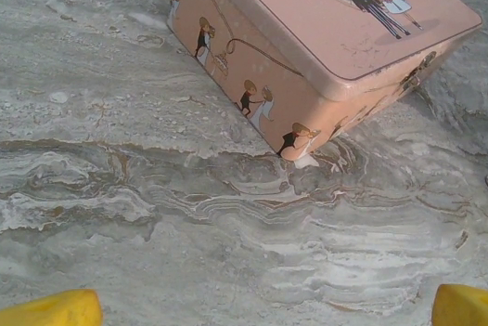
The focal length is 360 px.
What forward advance puts the fingertips level with the pink box at <329, 31> in cm? Answer in JSON. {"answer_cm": 17}
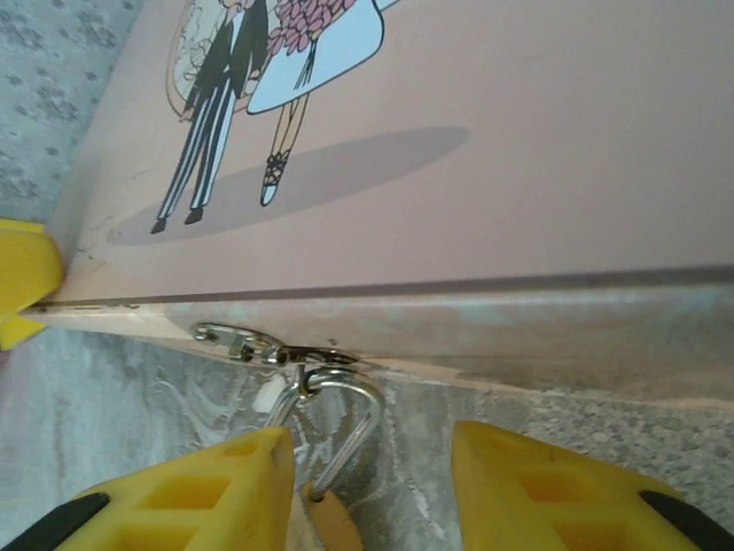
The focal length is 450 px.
What forward advance puts the fingertips level with the pale scrap at <273, 396> in cm? Answer in JSON. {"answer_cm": 7}
